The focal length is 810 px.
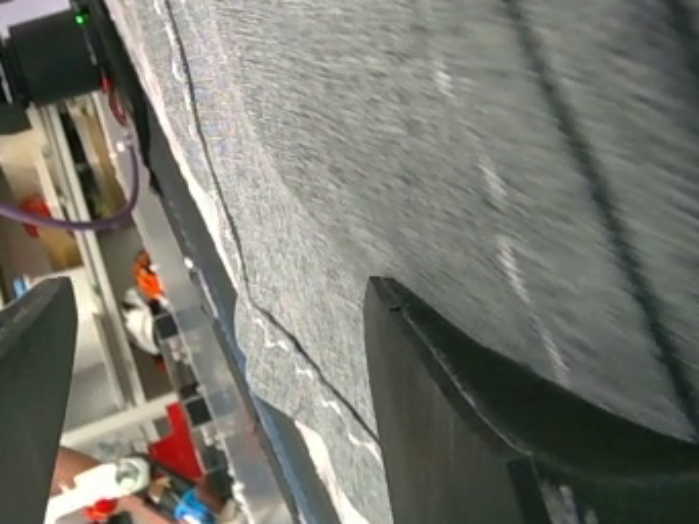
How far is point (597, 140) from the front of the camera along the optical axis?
8.1cm

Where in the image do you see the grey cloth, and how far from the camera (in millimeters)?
(451, 1), 96 millimeters

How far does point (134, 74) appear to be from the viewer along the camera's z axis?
50.0cm

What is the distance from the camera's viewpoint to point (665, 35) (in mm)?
67

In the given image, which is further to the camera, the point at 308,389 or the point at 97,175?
the point at 97,175

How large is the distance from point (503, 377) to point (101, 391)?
2.40 meters

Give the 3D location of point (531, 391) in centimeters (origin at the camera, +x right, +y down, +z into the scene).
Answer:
(2.0, 1.4, 9.5)

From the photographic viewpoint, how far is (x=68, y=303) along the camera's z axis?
137mm

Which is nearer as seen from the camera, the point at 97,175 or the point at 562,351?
the point at 562,351

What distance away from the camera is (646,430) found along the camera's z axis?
0.272 feet

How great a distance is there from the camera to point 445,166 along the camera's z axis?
11.5 cm

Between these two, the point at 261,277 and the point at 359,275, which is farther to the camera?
the point at 261,277

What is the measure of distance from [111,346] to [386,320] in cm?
232.3

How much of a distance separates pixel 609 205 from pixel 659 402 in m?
0.02

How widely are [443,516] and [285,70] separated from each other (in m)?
0.11

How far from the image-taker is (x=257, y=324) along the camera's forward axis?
28.9 centimetres

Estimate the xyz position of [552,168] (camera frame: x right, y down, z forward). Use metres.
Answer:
(0.022, -0.010, 0.090)

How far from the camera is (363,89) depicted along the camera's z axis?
0.13 meters
